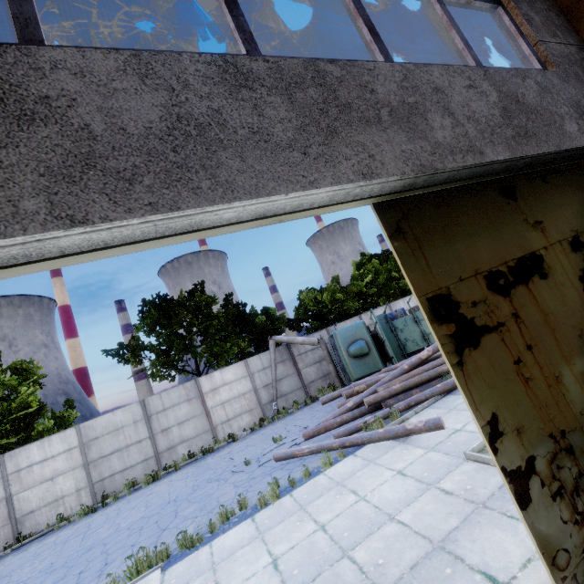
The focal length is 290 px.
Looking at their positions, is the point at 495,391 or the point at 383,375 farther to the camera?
the point at 383,375

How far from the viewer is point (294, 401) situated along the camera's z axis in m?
17.1

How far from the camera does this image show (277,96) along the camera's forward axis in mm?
1643

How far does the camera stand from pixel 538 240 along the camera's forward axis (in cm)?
238

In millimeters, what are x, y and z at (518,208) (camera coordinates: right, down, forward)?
(1884, -694, 2426)

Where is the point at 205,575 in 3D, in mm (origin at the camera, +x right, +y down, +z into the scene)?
(-1622, 5329, 5492)

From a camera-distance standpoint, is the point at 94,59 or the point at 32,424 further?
the point at 32,424

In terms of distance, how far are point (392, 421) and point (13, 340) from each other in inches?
3974

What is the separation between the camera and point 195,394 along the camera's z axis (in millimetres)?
16375

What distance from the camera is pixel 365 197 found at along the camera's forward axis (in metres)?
1.88

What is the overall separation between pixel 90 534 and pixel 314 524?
9.41 m

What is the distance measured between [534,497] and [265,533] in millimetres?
6169

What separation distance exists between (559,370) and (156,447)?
17359 mm

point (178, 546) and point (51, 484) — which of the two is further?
point (51, 484)

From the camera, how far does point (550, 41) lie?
126 inches

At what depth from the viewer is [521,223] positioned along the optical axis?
238 centimetres

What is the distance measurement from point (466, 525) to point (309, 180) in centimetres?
544

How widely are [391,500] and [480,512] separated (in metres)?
1.59

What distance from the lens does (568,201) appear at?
2.71 m

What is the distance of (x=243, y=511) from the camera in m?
7.38

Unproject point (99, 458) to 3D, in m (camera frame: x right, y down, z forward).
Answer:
(-9.32, 8.04, 14.09)

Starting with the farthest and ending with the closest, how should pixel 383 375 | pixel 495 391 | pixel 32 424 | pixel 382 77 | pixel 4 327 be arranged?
pixel 4 327 > pixel 32 424 > pixel 383 375 > pixel 382 77 > pixel 495 391

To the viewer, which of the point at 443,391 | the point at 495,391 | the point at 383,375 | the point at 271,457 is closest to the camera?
the point at 495,391
